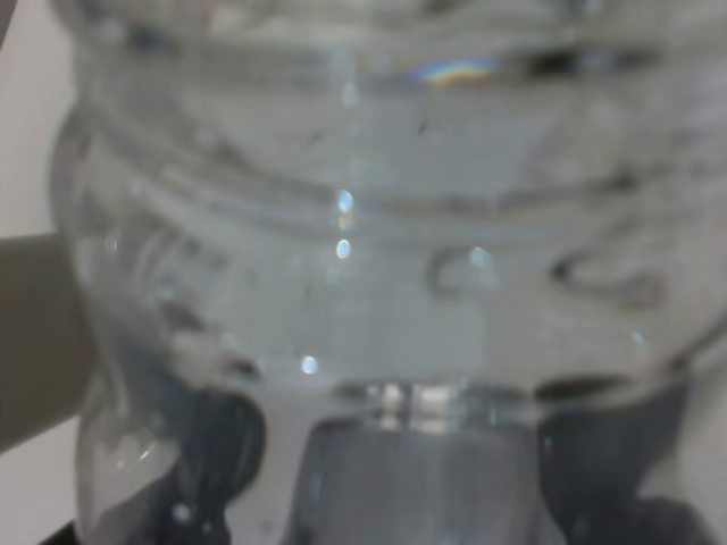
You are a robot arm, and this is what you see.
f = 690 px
Estimate the camera's range to the spot at [67, 99]. Round it. 25 cm
Relative to the camera, is the spot at [7, 480] nearer than the spot at [3, 271]? Write 1 for yes and 0 for no. 0
Need depth of the spot at [42, 21] from the camera. Round it. 24 cm
Is the spot at [41, 92] out past 10 cm from the camera? Write 1 for yes and 0 for no. 1
I need to know if the spot at [76, 64] is closer than 39 cm to the camera. Write 1 for yes and 0 for no. 1
what depth is the spot at [51, 259] at
Round it. 25 cm
Can you estimate how far the spot at [67, 99] is from the spot at [42, 21]? Round it. 3 cm
What is the distance between the spot at [51, 259] and the spot at [41, 92], measured point to point? Round it. 6 cm
